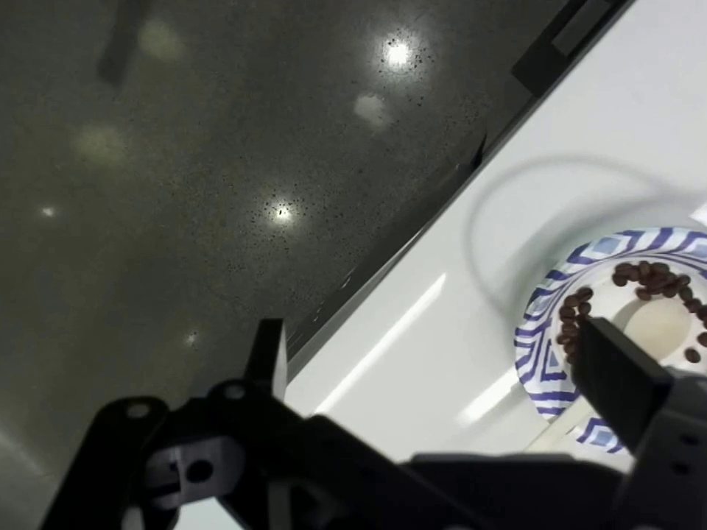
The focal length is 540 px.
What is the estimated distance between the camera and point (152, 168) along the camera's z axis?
1.388 metres

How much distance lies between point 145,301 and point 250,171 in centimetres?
51.6

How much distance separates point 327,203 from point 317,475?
1227 mm

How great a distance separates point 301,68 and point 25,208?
91.4 cm

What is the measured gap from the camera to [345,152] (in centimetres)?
124.9

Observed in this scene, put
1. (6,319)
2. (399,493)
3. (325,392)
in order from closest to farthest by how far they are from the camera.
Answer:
(399,493)
(325,392)
(6,319)

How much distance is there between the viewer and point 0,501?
6.116 feet

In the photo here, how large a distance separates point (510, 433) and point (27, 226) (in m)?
1.552

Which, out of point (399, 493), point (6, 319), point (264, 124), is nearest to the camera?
point (399, 493)

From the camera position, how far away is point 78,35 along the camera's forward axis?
132.2 centimetres

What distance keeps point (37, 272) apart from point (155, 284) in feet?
1.265

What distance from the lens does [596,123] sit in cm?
33.6

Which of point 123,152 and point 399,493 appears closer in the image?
point 399,493

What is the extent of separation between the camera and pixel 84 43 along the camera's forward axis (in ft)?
4.347

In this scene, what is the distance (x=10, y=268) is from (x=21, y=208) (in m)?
0.194

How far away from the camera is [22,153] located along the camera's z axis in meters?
1.461

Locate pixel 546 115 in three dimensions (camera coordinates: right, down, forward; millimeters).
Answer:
(120, -93, 342)

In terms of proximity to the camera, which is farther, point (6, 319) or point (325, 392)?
point (6, 319)

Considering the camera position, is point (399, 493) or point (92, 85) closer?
point (399, 493)

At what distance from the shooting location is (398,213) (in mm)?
1254

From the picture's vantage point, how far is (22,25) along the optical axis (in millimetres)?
1347

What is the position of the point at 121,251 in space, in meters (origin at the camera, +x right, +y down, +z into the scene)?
(-0.652, -0.038, 1.491)

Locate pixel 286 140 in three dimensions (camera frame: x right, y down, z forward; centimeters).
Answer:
(-16.1, -29.5, 127.8)
